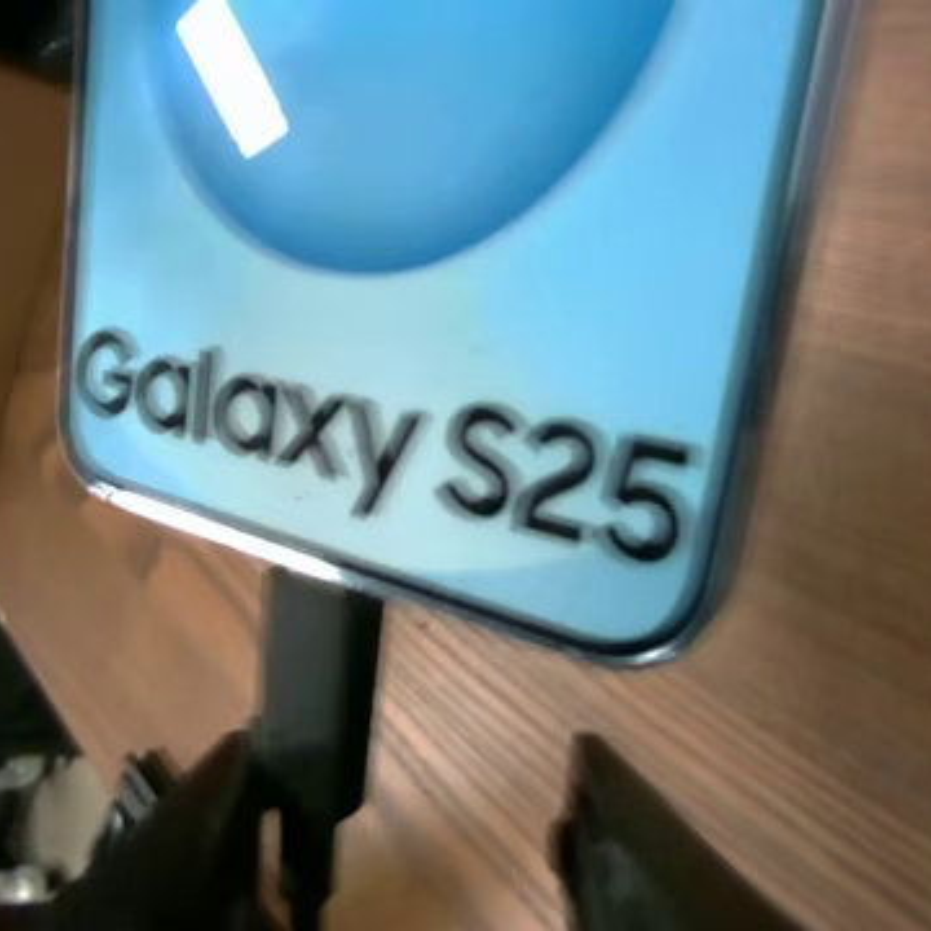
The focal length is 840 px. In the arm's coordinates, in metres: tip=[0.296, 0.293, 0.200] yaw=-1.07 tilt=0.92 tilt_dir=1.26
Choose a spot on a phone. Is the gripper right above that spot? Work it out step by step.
Phone: at (440, 205)
Spot straight below the gripper: (417, 771)
Error right in the image ≈ 0.029 m
Error up in the image ≈ 0.048 m
Image right, in the arm's axes = (cos(yaw), sin(yaw)) = (cos(-1.07), sin(-1.07)) = (0.480, -0.877)
Image up, in the arm's axes = (-sin(yaw), cos(yaw)) = (0.877, 0.480)
Move = error right · image right + error up · image up = 0.029 · (0.480, -0.877) + 0.048 · (0.877, 0.480) = (0.056, -0.002) m
Goal = tip + move = (0.296, 0.293) + (0.056, -0.002) = (0.352, 0.291) m
Distance to move = √(0.056² + (-0.002)²) = 0.056 m
Lined up (within 0.02 m)? 0.056 ≥ 0.02, so no
